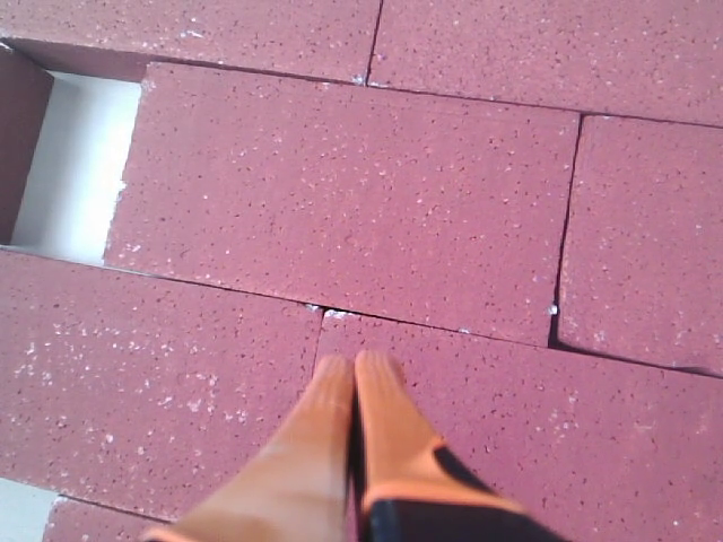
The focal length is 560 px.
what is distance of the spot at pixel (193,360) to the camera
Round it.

0.29 metres

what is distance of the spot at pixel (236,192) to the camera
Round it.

0.30 metres

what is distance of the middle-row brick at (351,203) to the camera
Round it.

0.29 metres

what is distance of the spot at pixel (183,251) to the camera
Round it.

0.30 metres

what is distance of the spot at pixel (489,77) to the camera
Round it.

0.29 metres

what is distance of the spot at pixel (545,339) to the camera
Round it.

0.27 metres

